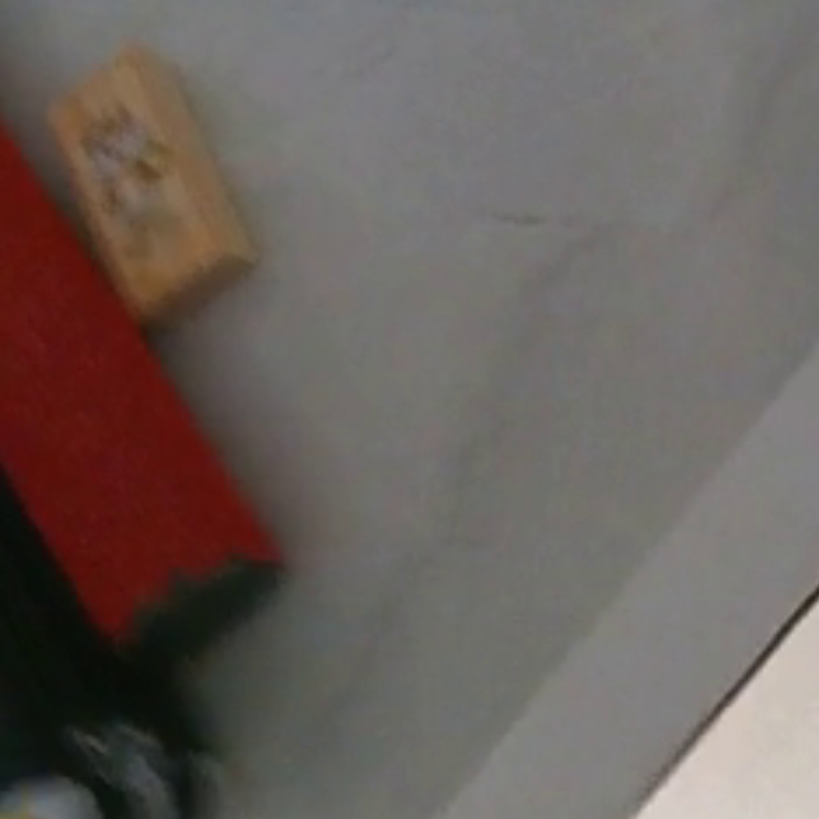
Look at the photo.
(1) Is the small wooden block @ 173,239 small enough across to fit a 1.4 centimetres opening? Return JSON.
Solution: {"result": false}
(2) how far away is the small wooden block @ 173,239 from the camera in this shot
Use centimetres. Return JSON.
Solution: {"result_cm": 30.2}
